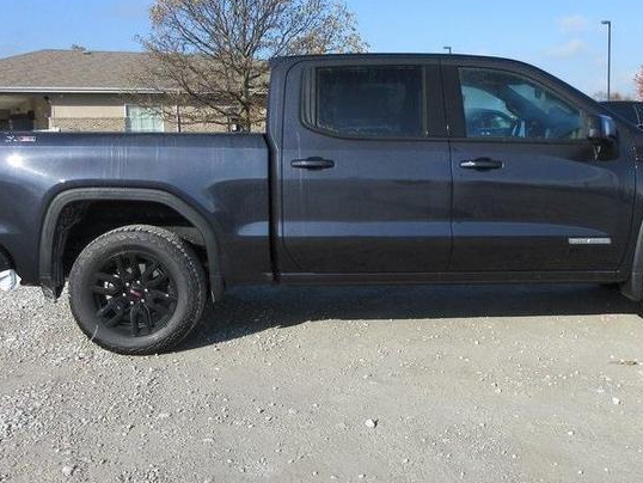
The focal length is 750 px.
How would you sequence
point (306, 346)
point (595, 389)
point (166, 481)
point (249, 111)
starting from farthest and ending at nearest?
point (249, 111)
point (306, 346)
point (595, 389)
point (166, 481)

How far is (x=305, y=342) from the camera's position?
5131 mm

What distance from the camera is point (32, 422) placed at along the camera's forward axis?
13.3 feet

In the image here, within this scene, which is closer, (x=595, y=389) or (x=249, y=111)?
(x=595, y=389)

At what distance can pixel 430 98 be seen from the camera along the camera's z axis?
489cm

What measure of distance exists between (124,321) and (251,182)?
122 centimetres

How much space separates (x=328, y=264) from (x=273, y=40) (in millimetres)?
18726

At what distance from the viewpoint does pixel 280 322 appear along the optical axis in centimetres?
564

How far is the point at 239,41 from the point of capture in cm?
2220

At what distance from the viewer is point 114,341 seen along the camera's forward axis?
4.94 m

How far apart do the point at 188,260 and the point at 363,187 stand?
1.20 meters

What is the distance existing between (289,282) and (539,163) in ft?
5.91

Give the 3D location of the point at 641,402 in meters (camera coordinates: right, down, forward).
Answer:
(1.74, 0.88, 3.97)

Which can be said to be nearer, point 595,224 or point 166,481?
point 166,481

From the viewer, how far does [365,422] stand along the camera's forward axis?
12.7ft

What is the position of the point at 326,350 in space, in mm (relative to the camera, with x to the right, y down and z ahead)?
(40, 712, 4948)

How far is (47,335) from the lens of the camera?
5479mm

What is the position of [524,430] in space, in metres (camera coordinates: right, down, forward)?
(1.01, 0.94, 3.70)

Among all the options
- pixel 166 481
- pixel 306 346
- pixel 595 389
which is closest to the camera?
pixel 166 481

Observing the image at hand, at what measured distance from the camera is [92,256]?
490cm

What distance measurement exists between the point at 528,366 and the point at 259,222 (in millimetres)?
1893

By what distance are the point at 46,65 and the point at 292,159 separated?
92.6 feet
